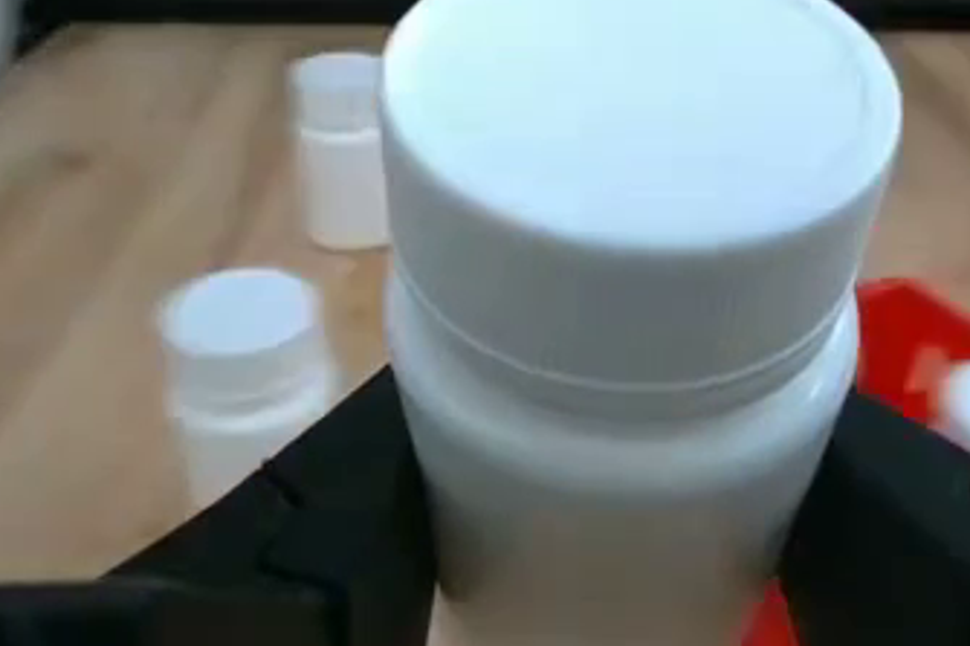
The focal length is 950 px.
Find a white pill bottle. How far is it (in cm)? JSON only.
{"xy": [644, 99], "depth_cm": 6.0}
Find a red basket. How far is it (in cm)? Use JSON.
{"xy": [922, 334], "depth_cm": 25.4}
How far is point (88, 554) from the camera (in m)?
0.245
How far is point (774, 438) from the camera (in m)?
0.066
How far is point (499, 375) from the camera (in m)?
0.062
